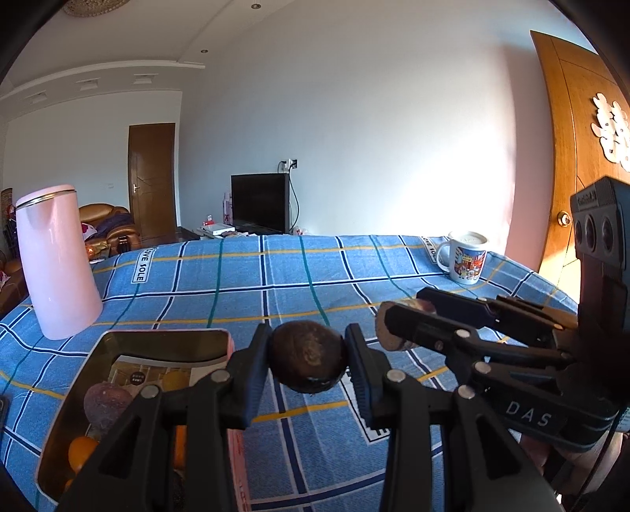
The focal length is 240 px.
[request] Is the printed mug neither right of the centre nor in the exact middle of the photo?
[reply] no
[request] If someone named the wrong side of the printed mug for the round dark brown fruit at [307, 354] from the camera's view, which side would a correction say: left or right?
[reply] left
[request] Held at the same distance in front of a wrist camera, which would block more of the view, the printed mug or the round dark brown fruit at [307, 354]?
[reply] the printed mug
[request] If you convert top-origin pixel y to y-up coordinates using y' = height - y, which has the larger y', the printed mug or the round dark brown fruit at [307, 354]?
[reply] the printed mug
